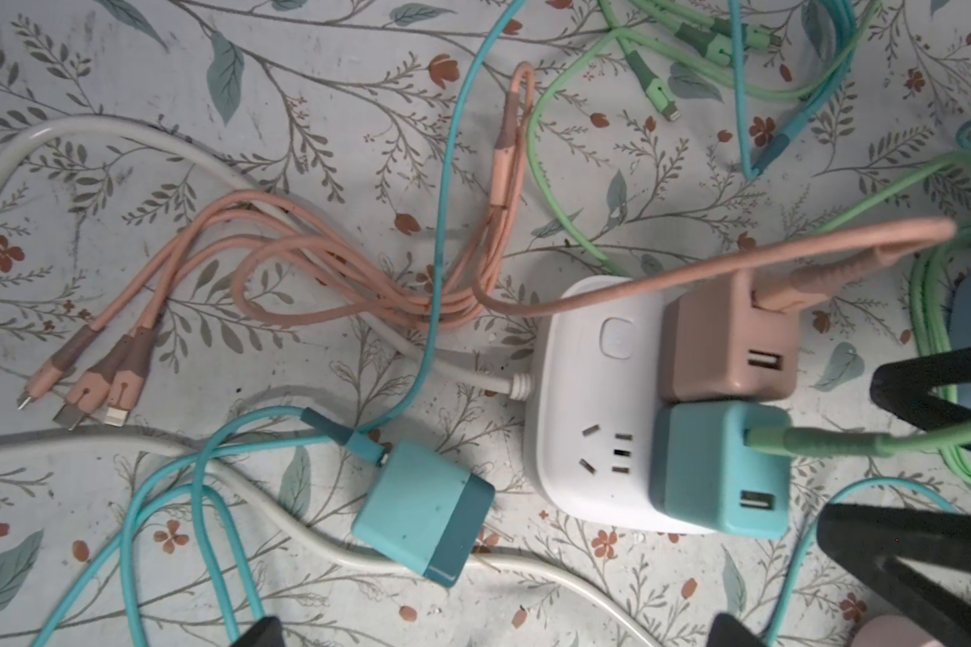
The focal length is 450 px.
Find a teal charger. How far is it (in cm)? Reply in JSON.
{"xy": [428, 503], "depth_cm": 17.5}
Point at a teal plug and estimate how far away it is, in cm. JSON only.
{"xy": [719, 483], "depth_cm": 14.3}
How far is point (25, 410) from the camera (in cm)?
18.1
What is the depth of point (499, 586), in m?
0.20
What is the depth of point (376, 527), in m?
0.17
